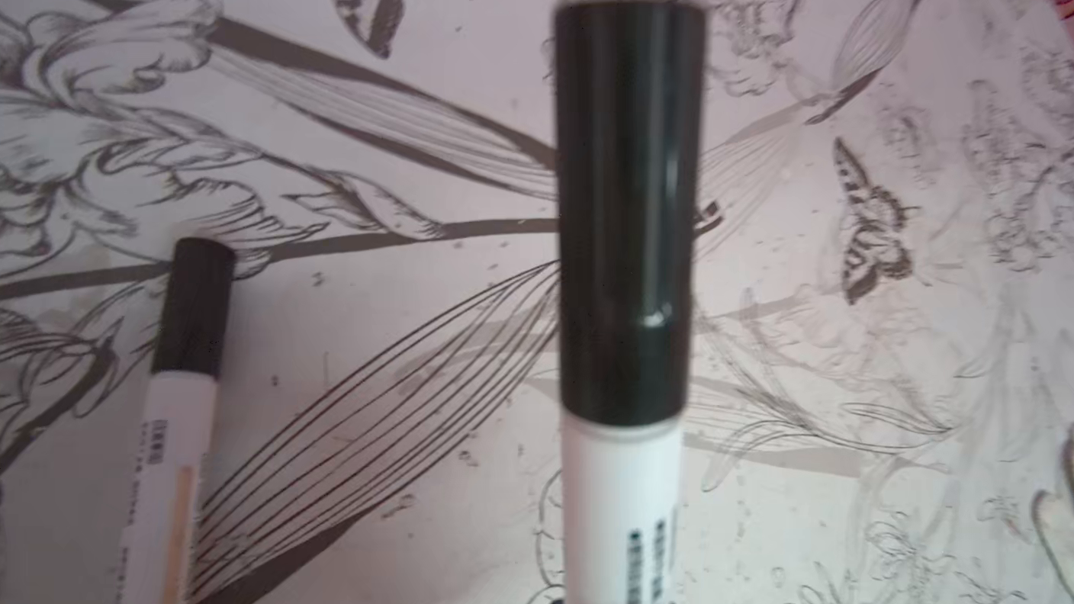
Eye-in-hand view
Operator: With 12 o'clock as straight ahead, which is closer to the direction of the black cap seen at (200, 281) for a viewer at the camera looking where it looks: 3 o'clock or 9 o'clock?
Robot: 9 o'clock
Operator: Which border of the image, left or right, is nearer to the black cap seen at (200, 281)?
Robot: left
